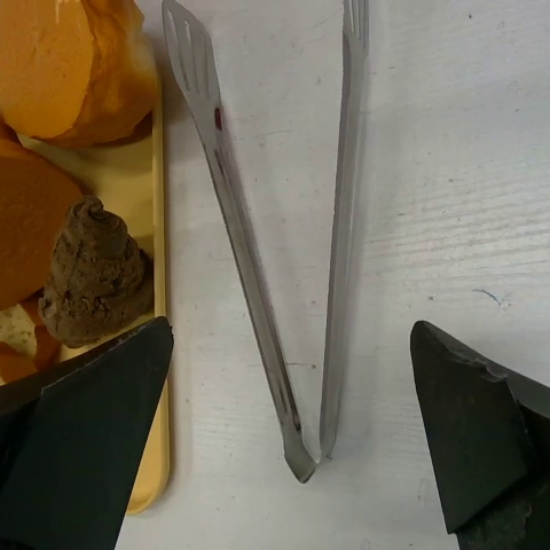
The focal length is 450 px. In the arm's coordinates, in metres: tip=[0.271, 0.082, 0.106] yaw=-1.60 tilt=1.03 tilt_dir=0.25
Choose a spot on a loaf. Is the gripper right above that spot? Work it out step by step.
Loaf: pixel (72, 65)
Going straight down, the gripper lands at: (371, 327)
Gap right in the image ~ -0.127 m
Gap up in the image ~ 0.128 m
Image right, in the arm's axes = (cos(yaw), sin(yaw)) = (cos(-1.60), sin(-1.60)) = (-0.029, -1.000)
Image up, in the arm's axes = (-sin(yaw), cos(yaw)) = (1.000, -0.029)
Move = gap right * image right + gap up * image up = -0.127 * (-0.029, -1.000) + 0.128 * (1.000, -0.029) = (0.132, 0.123) m
Goal = tip + move = (0.271, 0.082) + (0.132, 0.123) = (0.403, 0.205) m
Distance to move = sqrt(0.132**2 + 0.123**2) = 0.180 m
Lined up (within 0.02 m)? 0.180 >= 0.02, so no
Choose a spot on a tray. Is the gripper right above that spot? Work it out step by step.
Tray: pixel (123, 172)
Going straight down, the gripper lands at: (371, 327)
Gap right in the image ~ -0.171 m
Gap up in the image ~ 0.103 m
Image right, in the arm's axes = (cos(yaw), sin(yaw)) = (cos(-1.60), sin(-1.60)) = (-0.029, -1.000)
Image up, in the arm's axes = (-sin(yaw), cos(yaw)) = (1.000, -0.029)
Move = gap right * image right + gap up * image up = -0.171 * (-0.029, -1.000) + 0.103 * (1.000, -0.029) = (0.108, 0.168) m
Goal = tip + move = (0.271, 0.082) + (0.108, 0.168) = (0.379, 0.250) m
Distance to move = sqrt(0.108**2 + 0.168**2) = 0.200 m
Lined up (within 0.02 m)? 0.200 >= 0.02, so no
